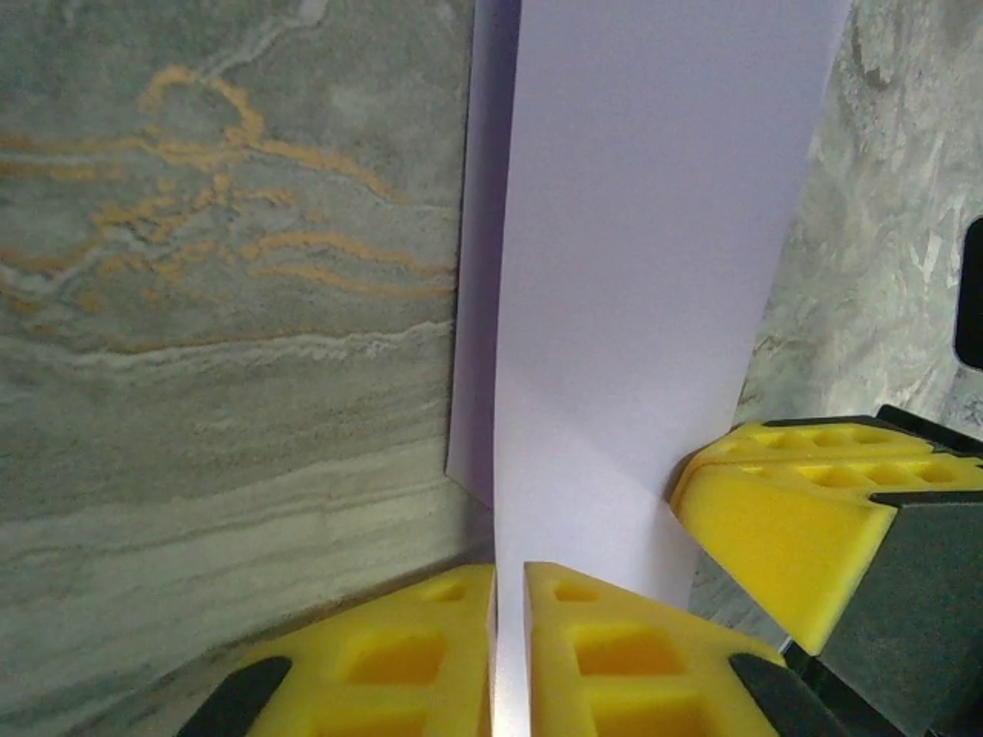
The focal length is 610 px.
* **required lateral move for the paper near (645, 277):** right
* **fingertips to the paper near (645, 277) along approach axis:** 4 centimetres
